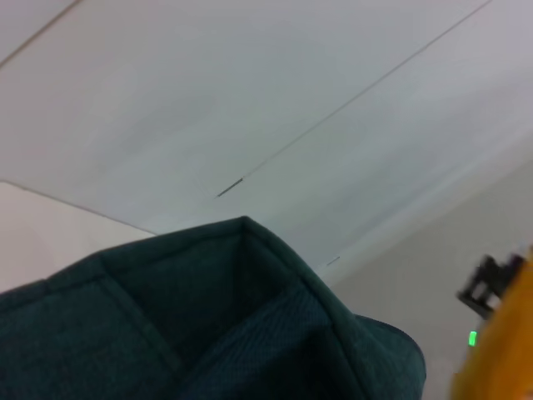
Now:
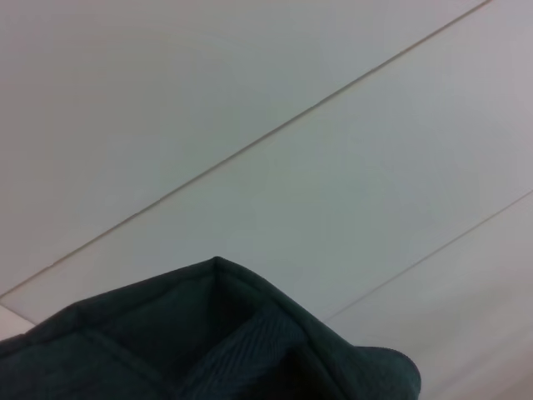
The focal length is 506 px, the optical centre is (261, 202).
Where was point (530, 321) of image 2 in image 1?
[518, 118]
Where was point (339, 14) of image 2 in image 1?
out of view
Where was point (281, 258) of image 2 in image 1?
[242, 73]
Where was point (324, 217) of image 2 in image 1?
[287, 19]
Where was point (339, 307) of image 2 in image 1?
[314, 122]
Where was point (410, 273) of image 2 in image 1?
[391, 78]
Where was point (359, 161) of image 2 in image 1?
out of view
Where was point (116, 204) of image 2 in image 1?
[15, 18]
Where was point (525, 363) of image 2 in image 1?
[509, 160]
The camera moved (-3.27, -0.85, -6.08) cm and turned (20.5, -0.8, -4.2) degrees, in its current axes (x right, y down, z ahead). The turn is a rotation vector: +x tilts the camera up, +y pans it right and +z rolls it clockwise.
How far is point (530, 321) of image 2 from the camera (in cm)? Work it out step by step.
In image 1: (518, 118)
Lens distortion: small
Corrected for the turn = (518, 118) rotated by (-20.5, 0.8, 4.2) degrees = (529, 321)
Parallax in x = 529 - 530 = -1 px, too small to triangulate
Depth ≈ 111.2 cm
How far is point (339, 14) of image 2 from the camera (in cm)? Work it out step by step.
In image 1: out of view, so can't triangulate
Depth ≈ 40.3 cm
